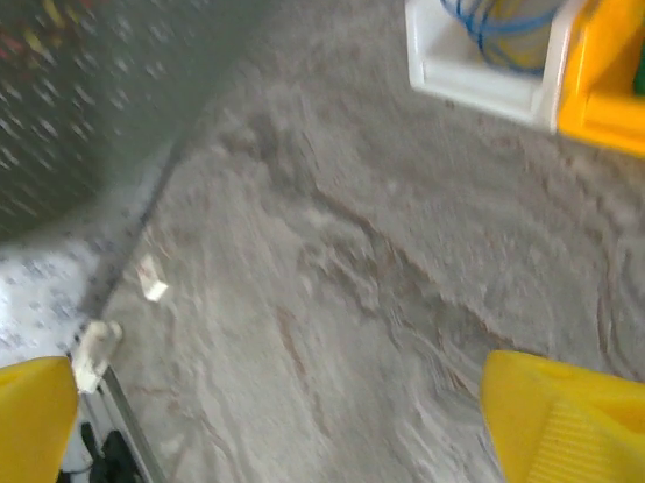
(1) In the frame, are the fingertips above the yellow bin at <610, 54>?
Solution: no
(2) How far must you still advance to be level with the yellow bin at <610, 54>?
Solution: 19.4 centimetres
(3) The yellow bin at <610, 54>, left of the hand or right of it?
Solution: right
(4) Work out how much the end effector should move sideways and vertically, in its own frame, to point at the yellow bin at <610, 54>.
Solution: right: 18.8 centimetres / up: 4.1 centimetres
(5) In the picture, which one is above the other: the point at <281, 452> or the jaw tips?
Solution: the jaw tips
